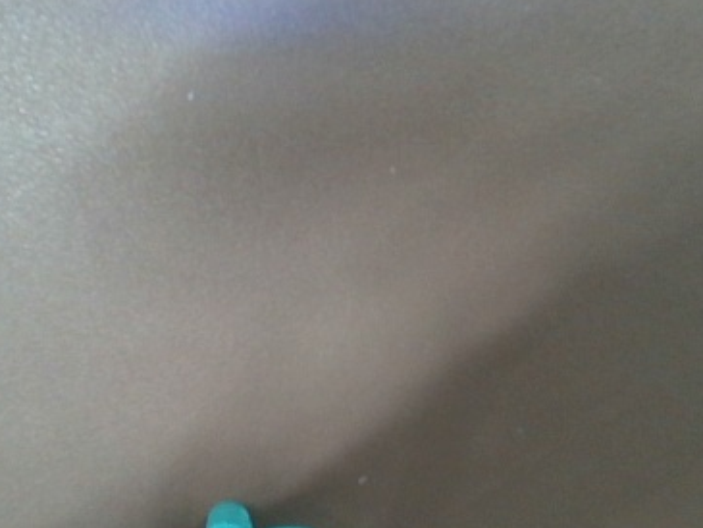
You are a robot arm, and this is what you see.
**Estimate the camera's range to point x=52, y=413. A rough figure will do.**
Point x=52, y=413 sits about 14 cm away.

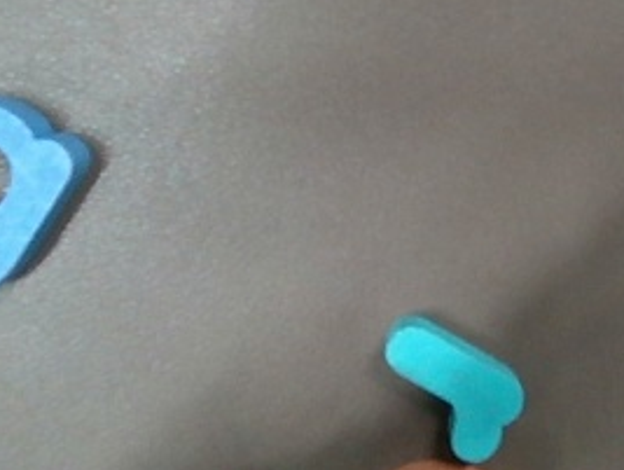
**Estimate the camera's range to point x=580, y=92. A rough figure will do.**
Point x=580, y=92 sits about 15 cm away.

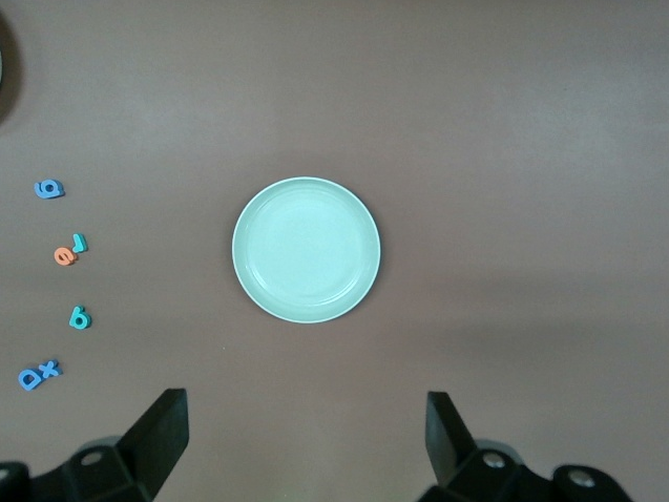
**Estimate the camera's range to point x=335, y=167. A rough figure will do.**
Point x=335, y=167 sits about 55 cm away.

